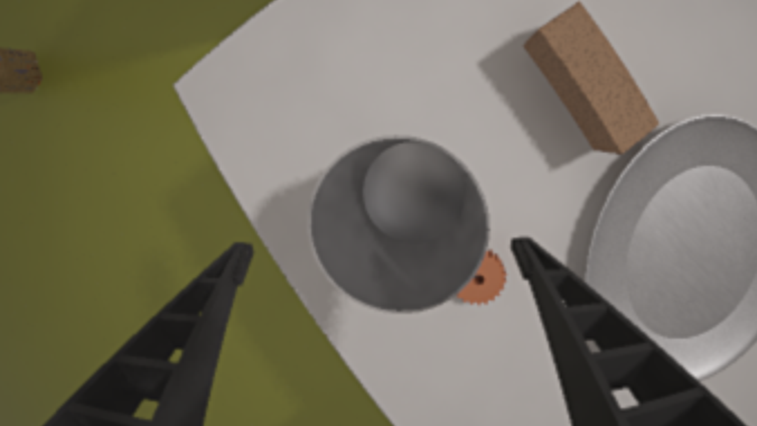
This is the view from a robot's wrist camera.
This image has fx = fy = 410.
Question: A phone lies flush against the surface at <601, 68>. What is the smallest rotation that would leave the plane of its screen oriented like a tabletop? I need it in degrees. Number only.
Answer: 0

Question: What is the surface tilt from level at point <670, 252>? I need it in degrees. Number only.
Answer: 0

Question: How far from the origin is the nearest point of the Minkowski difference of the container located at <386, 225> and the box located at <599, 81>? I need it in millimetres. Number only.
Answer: 76

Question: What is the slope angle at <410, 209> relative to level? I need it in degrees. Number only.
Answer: 0

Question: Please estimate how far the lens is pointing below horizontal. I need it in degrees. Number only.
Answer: 76

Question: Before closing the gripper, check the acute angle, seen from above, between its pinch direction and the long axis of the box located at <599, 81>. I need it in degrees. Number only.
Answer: 54

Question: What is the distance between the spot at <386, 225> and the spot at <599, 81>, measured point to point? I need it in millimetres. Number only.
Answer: 156

